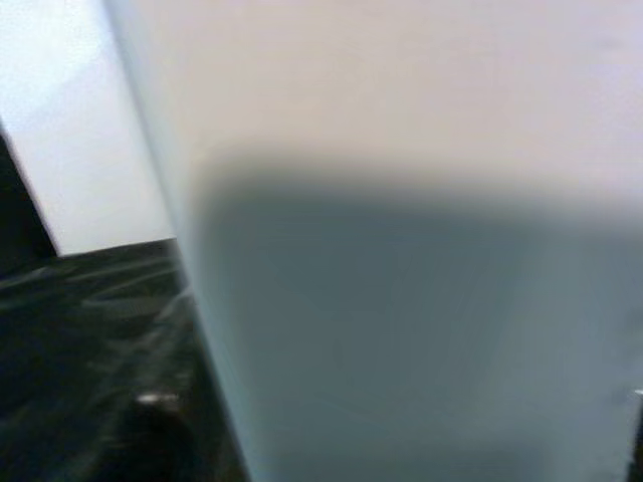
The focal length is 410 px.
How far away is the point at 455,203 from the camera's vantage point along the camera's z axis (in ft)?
0.489
